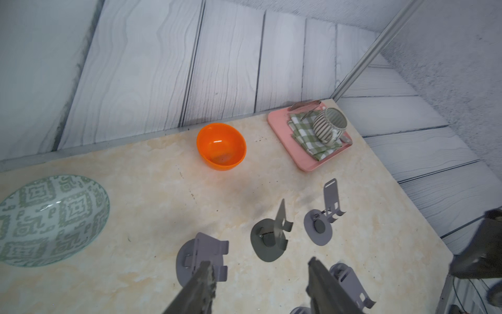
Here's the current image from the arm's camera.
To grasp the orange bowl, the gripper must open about 10.2 cm.
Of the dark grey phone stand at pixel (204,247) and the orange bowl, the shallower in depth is the dark grey phone stand.
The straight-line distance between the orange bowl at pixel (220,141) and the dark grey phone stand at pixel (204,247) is 23.7 cm.
